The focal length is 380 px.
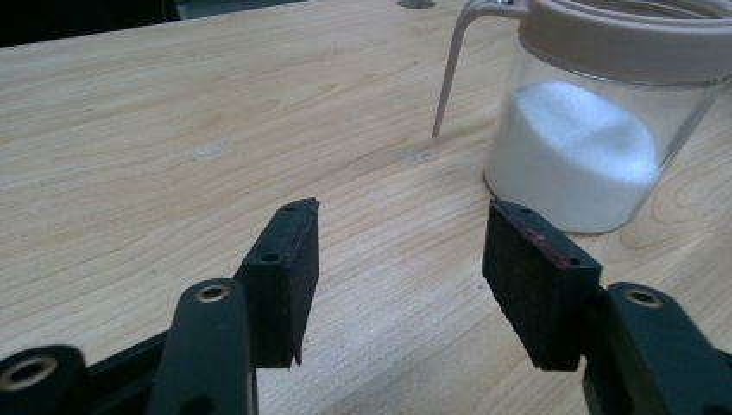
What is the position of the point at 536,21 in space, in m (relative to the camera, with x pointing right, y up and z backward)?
(0.065, 0.072, -0.143)

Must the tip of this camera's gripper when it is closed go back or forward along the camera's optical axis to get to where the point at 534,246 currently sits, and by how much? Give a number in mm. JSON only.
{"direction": "back", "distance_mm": 36}

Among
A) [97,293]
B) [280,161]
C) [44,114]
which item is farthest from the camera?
[44,114]

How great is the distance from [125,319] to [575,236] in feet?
0.653

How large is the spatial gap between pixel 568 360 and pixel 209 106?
0.881 ft

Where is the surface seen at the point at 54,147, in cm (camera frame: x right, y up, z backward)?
(-19.3, 3.7, -22.9)

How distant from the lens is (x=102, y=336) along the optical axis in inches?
5.46

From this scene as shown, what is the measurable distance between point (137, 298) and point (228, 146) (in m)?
0.111

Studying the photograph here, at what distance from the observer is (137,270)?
16.1 cm

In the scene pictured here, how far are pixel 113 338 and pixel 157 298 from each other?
2.0 centimetres

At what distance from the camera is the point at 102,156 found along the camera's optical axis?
223 millimetres

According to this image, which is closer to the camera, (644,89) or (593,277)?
(593,277)

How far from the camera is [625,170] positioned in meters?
0.155

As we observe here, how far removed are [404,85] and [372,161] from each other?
107mm

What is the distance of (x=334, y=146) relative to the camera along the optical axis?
0.762 feet

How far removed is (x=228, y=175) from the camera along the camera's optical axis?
210 mm

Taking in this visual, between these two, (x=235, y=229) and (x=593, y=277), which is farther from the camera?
(x=235, y=229)

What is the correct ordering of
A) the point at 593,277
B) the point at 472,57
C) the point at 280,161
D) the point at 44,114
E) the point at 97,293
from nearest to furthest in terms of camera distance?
1. the point at 593,277
2. the point at 97,293
3. the point at 280,161
4. the point at 44,114
5. the point at 472,57

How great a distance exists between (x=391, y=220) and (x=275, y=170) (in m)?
0.076

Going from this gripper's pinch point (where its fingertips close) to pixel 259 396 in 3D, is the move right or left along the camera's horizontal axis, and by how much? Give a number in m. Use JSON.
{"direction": "left", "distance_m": 0.045}

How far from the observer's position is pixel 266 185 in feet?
0.668

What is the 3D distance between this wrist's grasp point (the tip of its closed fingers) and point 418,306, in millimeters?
49

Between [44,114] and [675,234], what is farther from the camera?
[44,114]

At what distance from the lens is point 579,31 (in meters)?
0.131

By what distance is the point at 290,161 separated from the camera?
0.724 feet

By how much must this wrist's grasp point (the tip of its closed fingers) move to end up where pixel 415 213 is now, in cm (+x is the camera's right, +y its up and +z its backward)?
(1.5, 0.5, -7.5)

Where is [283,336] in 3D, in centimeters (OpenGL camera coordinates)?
(-1.6, -2.5, -7.4)
